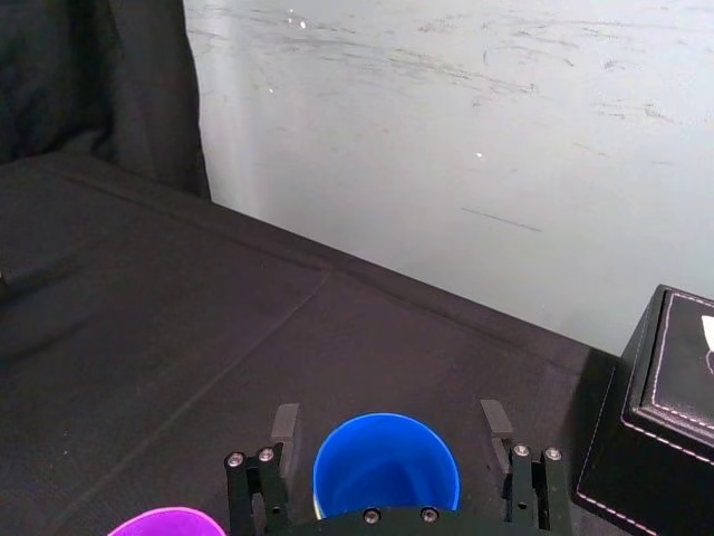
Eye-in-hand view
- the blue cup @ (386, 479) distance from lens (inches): 9
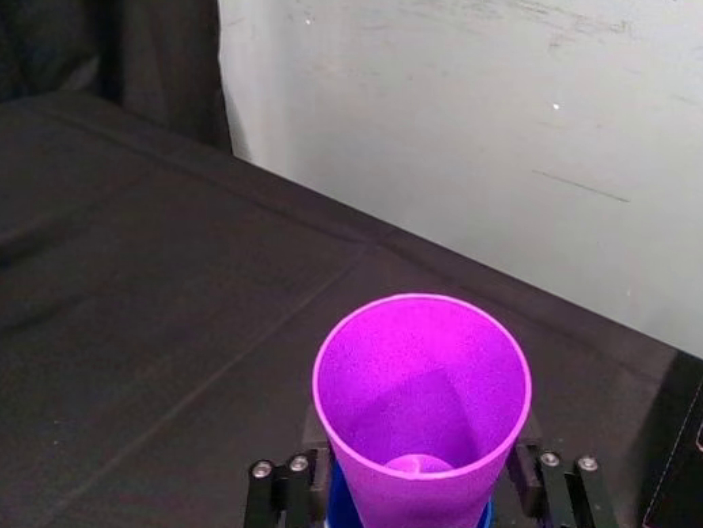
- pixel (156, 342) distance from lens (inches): 16
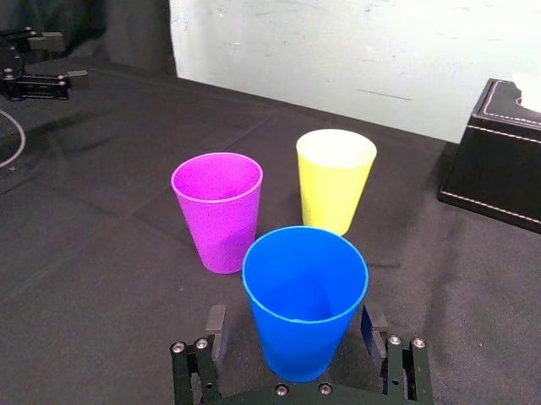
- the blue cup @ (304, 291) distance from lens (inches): 9
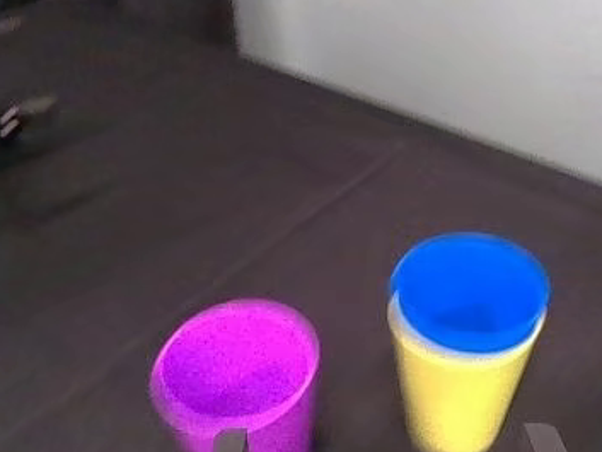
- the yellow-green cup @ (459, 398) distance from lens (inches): 11
